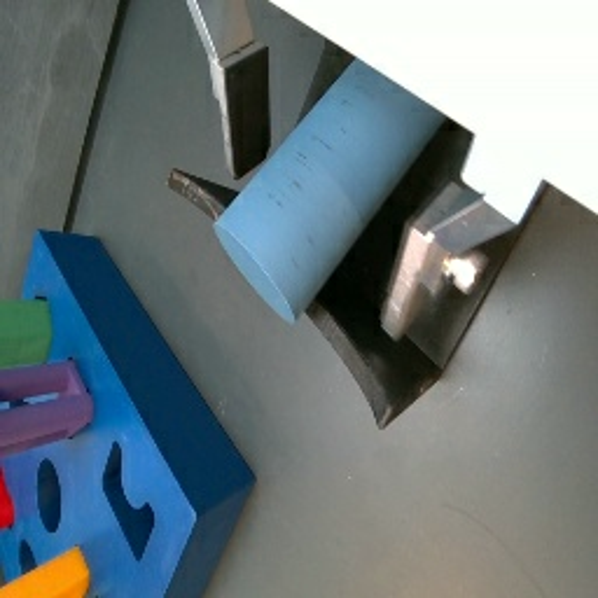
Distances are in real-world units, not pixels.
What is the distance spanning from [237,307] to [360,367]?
0.13 metres

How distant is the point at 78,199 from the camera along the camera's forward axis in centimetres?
35.1

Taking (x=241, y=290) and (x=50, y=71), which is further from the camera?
(x=50, y=71)

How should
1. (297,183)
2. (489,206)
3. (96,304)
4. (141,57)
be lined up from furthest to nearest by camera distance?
(141,57) > (96,304) > (297,183) > (489,206)

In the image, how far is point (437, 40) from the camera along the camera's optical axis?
6.8cm

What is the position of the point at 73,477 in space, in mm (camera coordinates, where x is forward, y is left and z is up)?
(260, 157, -95)

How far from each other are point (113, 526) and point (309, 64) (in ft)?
0.81

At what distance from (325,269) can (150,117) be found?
9.00 inches

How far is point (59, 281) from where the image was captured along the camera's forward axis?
27.1 centimetres

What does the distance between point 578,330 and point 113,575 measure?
0.27 m

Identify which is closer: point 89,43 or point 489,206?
point 489,206

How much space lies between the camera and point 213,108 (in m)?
0.25

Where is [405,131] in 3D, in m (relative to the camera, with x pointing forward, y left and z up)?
(0.134, -0.042, 0.047)

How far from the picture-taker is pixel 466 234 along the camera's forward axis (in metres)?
0.10

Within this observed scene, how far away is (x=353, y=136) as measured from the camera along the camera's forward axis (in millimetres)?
130

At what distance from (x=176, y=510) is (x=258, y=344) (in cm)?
8.4

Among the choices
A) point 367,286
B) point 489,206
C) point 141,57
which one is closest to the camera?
point 489,206

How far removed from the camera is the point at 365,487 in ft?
0.62

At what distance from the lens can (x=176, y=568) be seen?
0.659 ft

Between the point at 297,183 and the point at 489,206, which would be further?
the point at 297,183

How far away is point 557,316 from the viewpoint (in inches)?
5.70

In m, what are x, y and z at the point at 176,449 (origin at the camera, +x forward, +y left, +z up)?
(0.213, 0.067, -0.065)

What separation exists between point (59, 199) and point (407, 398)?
0.36 meters
